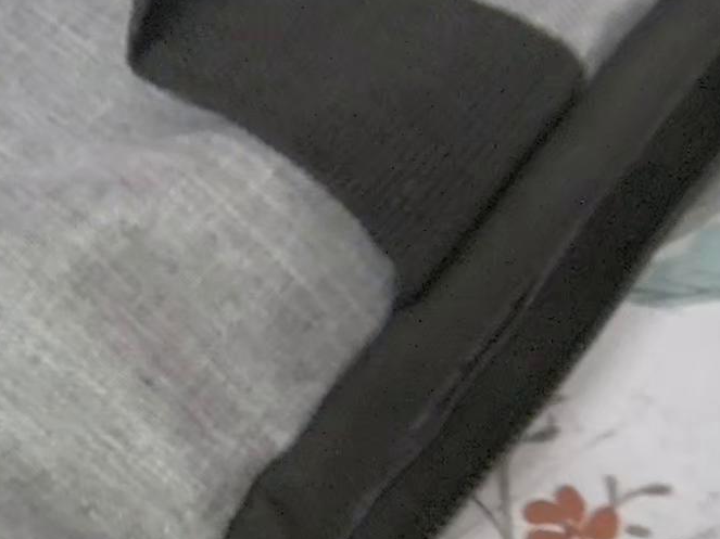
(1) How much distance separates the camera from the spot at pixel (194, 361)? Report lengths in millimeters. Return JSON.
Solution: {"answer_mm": 100}
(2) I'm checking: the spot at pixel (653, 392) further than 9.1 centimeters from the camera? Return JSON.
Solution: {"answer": true}
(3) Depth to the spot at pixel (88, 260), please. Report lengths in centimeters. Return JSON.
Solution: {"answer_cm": 9}
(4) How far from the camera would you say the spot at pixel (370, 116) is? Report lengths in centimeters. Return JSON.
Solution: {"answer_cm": 12}
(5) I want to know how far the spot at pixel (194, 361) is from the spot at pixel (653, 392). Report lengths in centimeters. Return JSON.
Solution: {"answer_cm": 7}
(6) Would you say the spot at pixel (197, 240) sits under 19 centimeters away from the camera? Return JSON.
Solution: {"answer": true}
